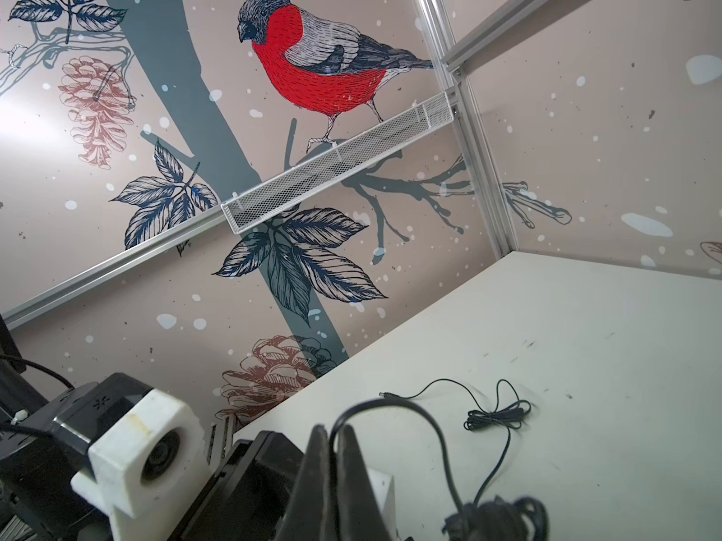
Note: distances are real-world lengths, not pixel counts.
d(pixel (572, 523), pixel (303, 52)) ... 73.0 cm
pixel (348, 514) z-depth ... 6.3 cm
pixel (148, 439) depth estimate ... 10.7 cm
measured depth of pixel (303, 52) ... 57.9 cm
pixel (47, 106) camera depth ... 45.0 cm
